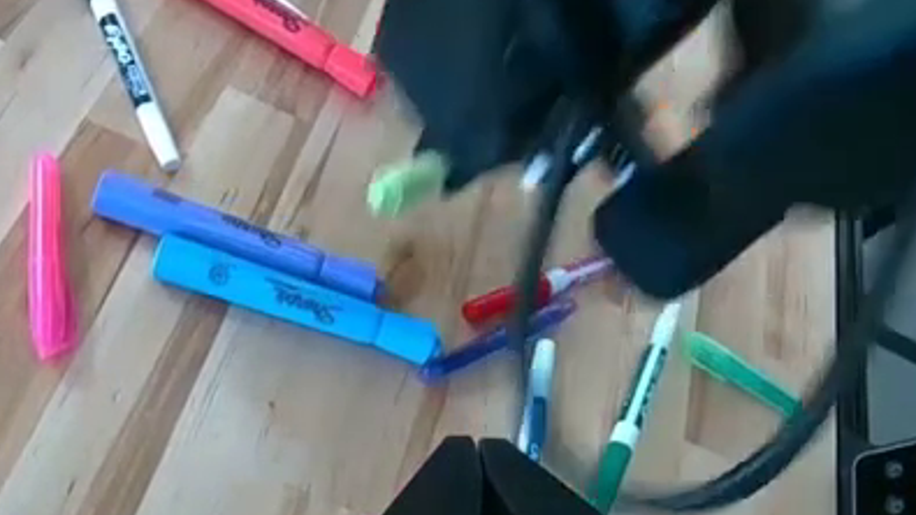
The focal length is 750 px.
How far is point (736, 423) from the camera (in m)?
0.380
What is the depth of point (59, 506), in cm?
25.8
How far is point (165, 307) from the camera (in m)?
0.299
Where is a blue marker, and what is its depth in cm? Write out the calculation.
Pixel: (205, 270)
Edges: (156, 254), (438, 348)
Span in the image = √((438 − 156)² + (348 − 254)²) = 297 px
Actual span ≈ 11.9 cm
Distance from the camera = focal length × actual span ÷ span in the image = 750 × 11.9 ÷ 297 = 30.1 cm
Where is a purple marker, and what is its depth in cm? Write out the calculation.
Pixel: (131, 202)
Edges: (95, 189), (379, 291)
Span in the image = √((379 − 95)² + (291 − 189)²) = 302 px
Actual span ≈ 11.9 cm
Distance from the camera = focal length × actual span ÷ span in the image = 750 × 11.9 ÷ 302 = 29.6 cm
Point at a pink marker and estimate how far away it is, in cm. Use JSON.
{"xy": [49, 298], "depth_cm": 27.6}
